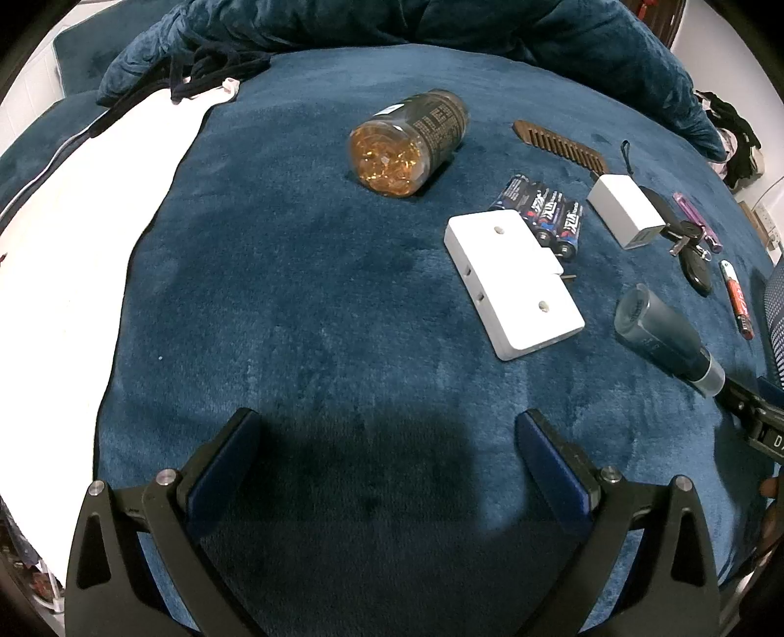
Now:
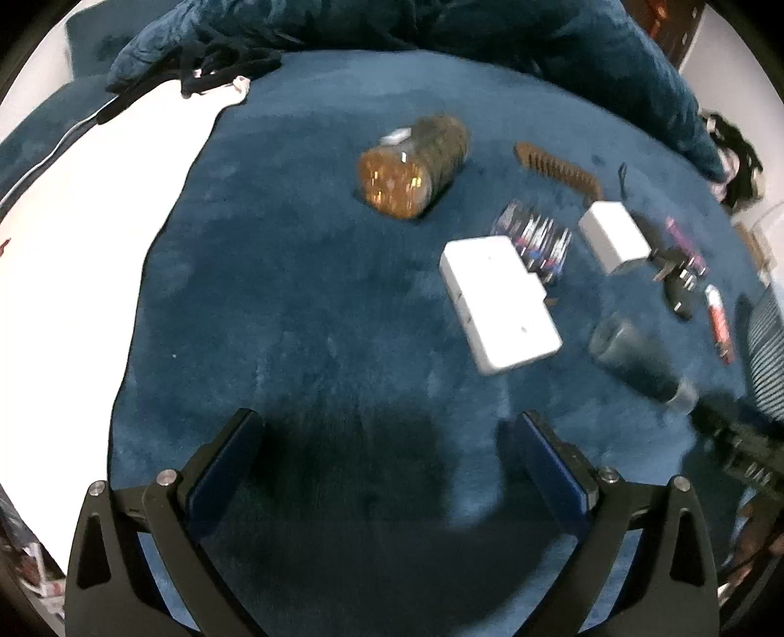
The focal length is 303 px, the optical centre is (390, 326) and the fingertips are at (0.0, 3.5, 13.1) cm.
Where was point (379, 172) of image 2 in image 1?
[373, 148]
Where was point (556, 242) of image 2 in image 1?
[568, 215]
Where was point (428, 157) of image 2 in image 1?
[423, 129]
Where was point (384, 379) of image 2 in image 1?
[384, 376]
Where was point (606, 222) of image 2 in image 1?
[618, 193]
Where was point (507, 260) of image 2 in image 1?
[518, 234]
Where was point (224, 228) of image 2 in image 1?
[213, 221]
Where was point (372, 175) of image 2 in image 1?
[365, 152]
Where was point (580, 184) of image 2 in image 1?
[585, 159]
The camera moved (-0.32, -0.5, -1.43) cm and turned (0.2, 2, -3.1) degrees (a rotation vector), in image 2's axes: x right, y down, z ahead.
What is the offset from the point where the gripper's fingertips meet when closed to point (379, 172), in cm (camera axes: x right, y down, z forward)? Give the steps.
Same point in image 1: (373, 148)
Lens distortion: too large to triangulate
Depth by eye ≈ 14.7 cm
Right of the camera ≈ -0.6 cm
Down from the camera ≈ -8.3 cm
Offset = (right, down, depth) − fingertips = (-0.6, -8.3, 14.7) − (0.0, 3.5, 13.1) = (-0.6, -11.8, 1.6) cm
Would closing now pinch that exact spot? no
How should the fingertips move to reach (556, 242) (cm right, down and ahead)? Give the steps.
Same point in image 1: (568, 215)
Lens distortion: too large to triangulate
Depth by eye ≈ 15.9 cm
Right of the camera ≈ 10.1 cm
Down from the camera ≈ -5.1 cm
Offset = (right, down, depth) − fingertips = (10.1, -5.1, 15.9) − (0.0, 3.5, 13.1) = (10.1, -8.6, 2.8) cm
Would closing now pinch that exact spot? no
